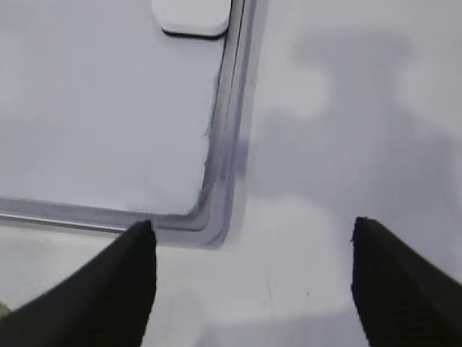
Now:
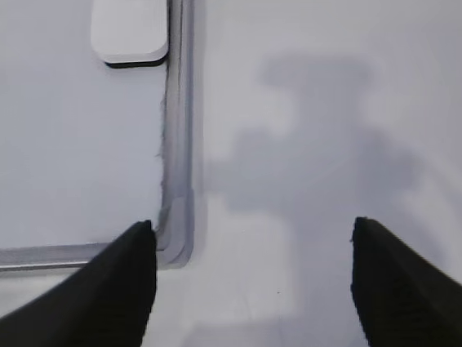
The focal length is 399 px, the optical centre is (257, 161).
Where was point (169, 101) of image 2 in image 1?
[222, 80]
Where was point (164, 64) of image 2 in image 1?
[222, 40]
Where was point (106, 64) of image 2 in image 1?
[164, 31]
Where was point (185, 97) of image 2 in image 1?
[239, 78]
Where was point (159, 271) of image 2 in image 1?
[192, 249]
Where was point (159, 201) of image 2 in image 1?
[201, 180]
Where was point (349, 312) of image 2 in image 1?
hidden
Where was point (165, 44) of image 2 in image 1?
[226, 20]
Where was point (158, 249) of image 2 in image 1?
[195, 228]
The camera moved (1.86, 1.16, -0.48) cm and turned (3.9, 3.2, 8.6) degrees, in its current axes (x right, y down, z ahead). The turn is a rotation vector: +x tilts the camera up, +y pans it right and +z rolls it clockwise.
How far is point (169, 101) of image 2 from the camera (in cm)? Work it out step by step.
In image 1: (222, 80)
Lens distortion: small
Corrected for the turn = (222, 80) rotated by (-3.9, -3.2, -8.6) degrees = (190, 115)
Disparity in x = 190 - 169 = 21 px
Pixels from centre = 190 - 257 = -67 px
Depth = (focal length × move right - pixels from centre × move ahead) / disparity = (399 × 1.86 - (-67) × (-0.48)) / 21 = (742.14 - 32.16) / 21 = 709.98 / 21 = 33.8 cm
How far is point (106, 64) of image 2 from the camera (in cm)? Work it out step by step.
In image 1: (164, 31)
Lens distortion: small
Corrected for the turn = (164, 31) rotated by (-3.9, -3.2, -8.6) degrees = (126, 75)
Disparity in x = 126 - 106 = 20 px
Pixels from centre = 126 - 257 = -131 px
Depth = (focal length × move right - pixels from centre × move ahead) / disparity = (399 × 1.86 - (-131) × (-0.48)) / 20 = (742.14 - 62.88) / 20 = 679.26 / 20 = 34.0 cm
